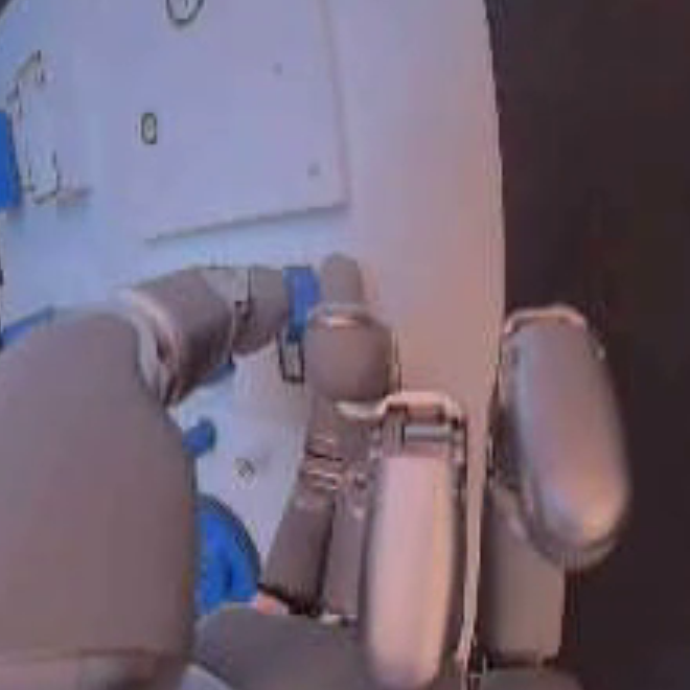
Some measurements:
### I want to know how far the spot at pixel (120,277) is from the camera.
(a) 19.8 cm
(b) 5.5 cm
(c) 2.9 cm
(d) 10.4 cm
(a) 19.8 cm

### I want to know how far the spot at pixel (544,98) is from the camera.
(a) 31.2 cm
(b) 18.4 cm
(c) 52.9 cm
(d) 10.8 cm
(d) 10.8 cm

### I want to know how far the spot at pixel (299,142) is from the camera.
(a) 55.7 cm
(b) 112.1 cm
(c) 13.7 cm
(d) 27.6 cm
(c) 13.7 cm

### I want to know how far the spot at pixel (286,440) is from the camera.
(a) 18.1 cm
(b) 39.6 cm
(a) 18.1 cm

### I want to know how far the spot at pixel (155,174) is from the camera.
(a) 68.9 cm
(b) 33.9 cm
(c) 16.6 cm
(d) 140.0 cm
(c) 16.6 cm

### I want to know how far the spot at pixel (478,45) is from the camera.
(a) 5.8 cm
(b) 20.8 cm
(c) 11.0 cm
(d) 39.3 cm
(c) 11.0 cm

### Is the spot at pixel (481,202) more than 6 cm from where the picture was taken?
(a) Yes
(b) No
(a) Yes

